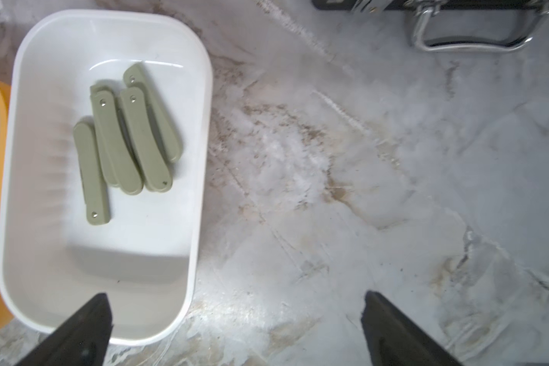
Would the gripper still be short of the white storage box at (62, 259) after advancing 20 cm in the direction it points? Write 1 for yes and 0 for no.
0

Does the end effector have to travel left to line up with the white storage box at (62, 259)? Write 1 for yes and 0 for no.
1

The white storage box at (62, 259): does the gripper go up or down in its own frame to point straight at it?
down

